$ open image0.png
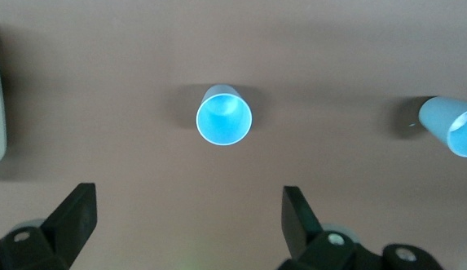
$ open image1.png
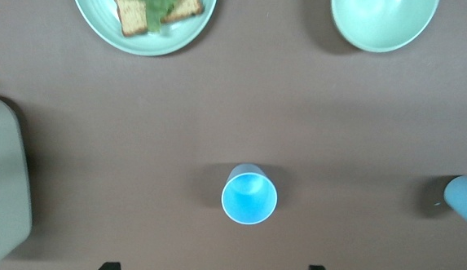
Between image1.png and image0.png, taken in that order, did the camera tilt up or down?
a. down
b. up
a

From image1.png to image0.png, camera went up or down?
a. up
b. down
b

